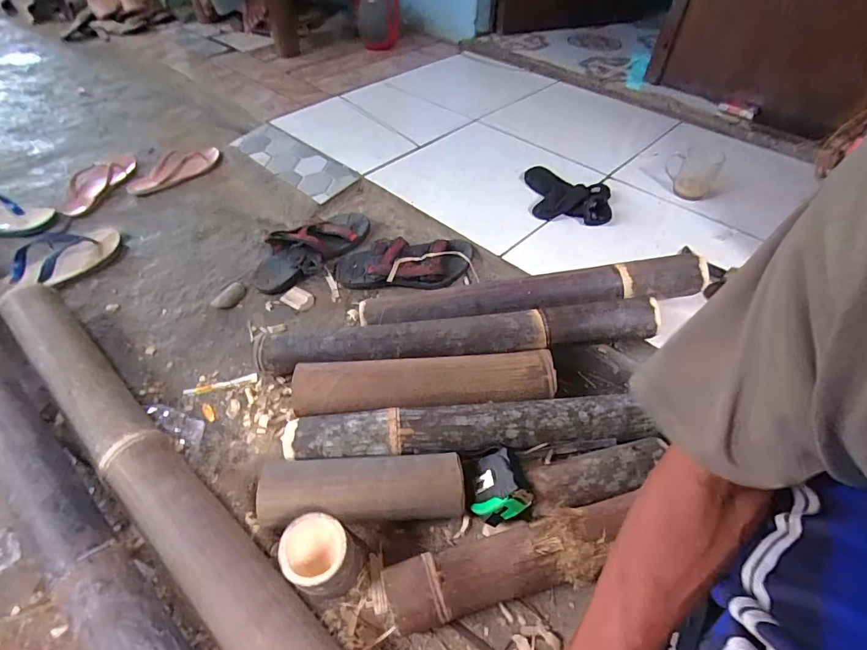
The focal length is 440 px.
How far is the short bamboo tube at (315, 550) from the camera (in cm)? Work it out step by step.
Edges: (277, 555), (365, 555)
True size ~ 9.9 cm
Size in pixels = 365 - 277 = 88 px
Depth = focal length * true size / size in pixels = 440 * 9.9 / 88 = 49.5 cm
